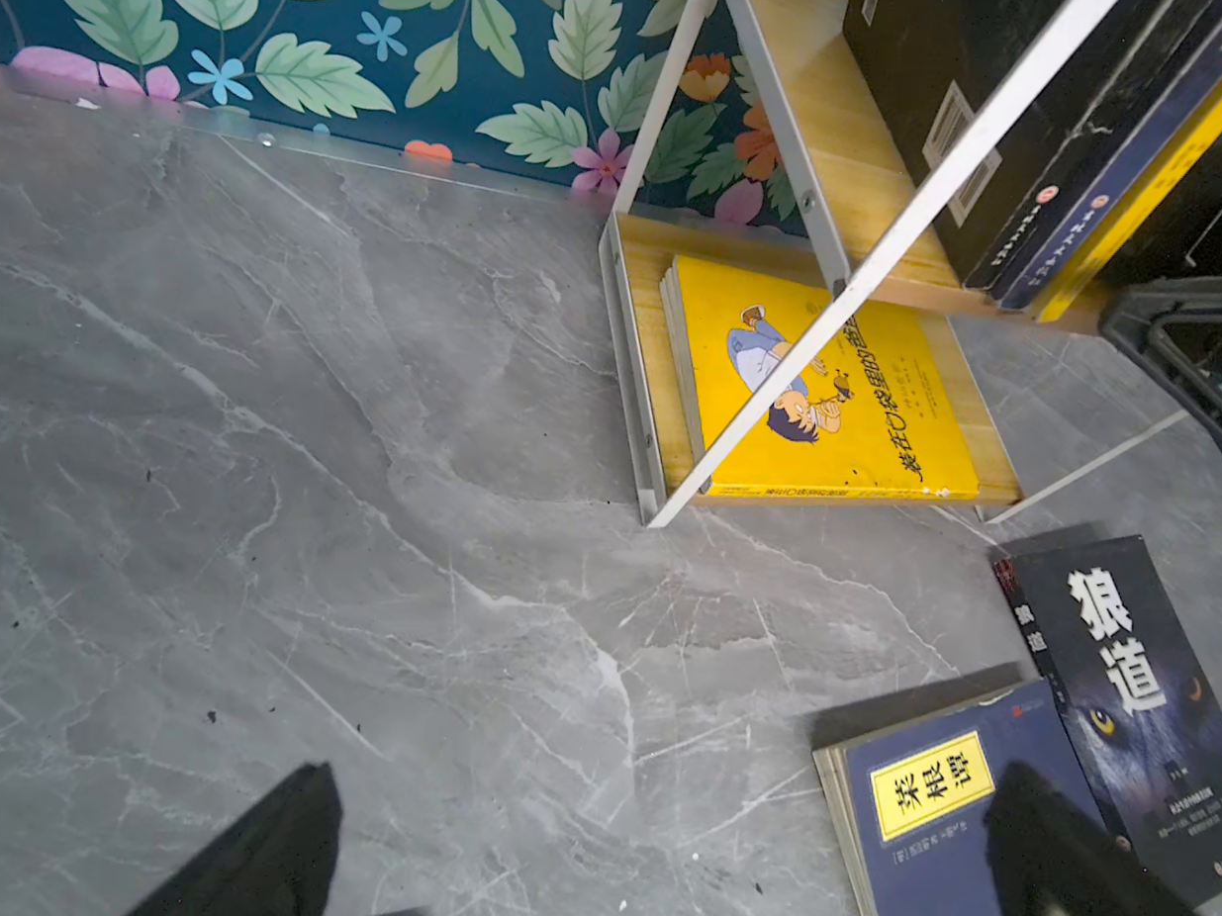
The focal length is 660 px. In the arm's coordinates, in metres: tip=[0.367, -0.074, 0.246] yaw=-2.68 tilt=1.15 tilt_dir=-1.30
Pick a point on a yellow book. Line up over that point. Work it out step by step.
Yellow book: at (860, 435)
Spot straight below the gripper: (434, 907)
Offset right in the picture ~ 0.208 m
Offset up in the picture ~ 0.232 m
Picture right, in the arm's axes = (cos(yaw), sin(yaw)) = (cos(-2.68), sin(-2.68)) = (-0.895, -0.445)
Picture up, in the arm's axes = (-sin(yaw), cos(yaw)) = (0.445, -0.895)
Move = offset right * picture right + offset up * picture up = 0.208 * (-0.895, -0.445) + 0.232 * (0.445, -0.895) = (-0.083, -0.300) m
Target = tip + move = (0.367, -0.074) + (-0.083, -0.300) = (0.284, -0.374) m
Distance to move = sqrt((-0.083)**2 + (-0.300)**2) = 0.311 m
Lined up before moving (within 0.02 m)? 0.311 >= 0.02, so no
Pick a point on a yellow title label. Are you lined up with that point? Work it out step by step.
Yellow title label: at (926, 785)
Spot straight below the gripper: (434, 907)
Offset right in the picture ~ 0.246 m
Offset up in the picture ~ 0.053 m
Picture right, in the arm's axes = (cos(yaw), sin(yaw)) = (cos(-2.68), sin(-2.68)) = (-0.895, -0.445)
Picture up, in the arm's axes = (-sin(yaw), cos(yaw)) = (0.445, -0.895)
Move = offset right * picture right + offset up * picture up = 0.246 * (-0.895, -0.445) + 0.053 * (0.445, -0.895) = (-0.197, -0.157) m
Target = tip + move = (0.367, -0.074) + (-0.197, -0.157) = (0.170, -0.231) m
Distance to move = sqrt((-0.197)**2 + (-0.157)**2) = 0.252 m
Lined up (within 0.02 m)? 0.252 >= 0.02, so no
